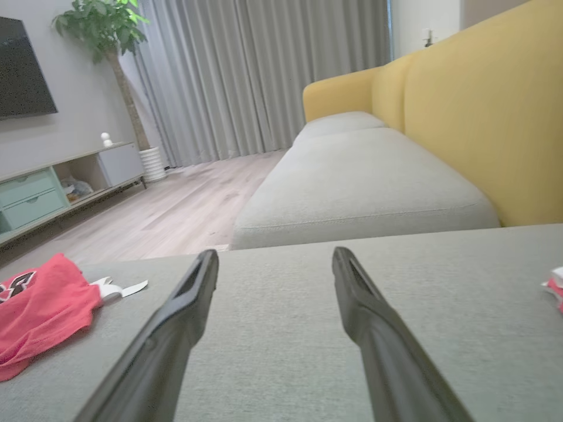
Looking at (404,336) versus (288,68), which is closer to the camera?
(404,336)

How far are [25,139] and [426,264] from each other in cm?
294.9

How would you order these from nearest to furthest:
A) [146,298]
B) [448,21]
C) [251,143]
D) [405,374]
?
[405,374] → [146,298] → [448,21] → [251,143]

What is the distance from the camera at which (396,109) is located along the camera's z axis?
5.100 ft

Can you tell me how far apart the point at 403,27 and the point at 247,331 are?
302.3 cm

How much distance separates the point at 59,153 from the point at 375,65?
3.239 metres

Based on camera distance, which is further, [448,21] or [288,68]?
[288,68]

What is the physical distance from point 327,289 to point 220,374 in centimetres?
13.4

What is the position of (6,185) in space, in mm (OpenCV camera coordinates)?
(-1735, -166, 1732)

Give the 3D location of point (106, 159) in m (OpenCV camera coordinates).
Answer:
(-1.551, -0.460, 2.539)

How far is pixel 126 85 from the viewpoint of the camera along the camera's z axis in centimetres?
311.0

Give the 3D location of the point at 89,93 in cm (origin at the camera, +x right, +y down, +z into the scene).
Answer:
(-191.4, -117.3, 287.4)

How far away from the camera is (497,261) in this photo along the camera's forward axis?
301 millimetres

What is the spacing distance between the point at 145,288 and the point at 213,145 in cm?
367.3

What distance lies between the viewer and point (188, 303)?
0.080 m

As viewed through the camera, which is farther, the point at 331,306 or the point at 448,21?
the point at 448,21

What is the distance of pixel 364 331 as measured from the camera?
0.076 m

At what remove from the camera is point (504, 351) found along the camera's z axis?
0.198 m

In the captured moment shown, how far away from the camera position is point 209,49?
3462 millimetres

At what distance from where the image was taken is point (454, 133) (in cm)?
83.4

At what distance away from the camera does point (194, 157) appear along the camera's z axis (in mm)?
3947

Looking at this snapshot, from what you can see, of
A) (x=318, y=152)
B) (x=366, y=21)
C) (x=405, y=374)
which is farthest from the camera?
(x=366, y=21)

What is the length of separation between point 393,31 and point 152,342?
352.8 centimetres
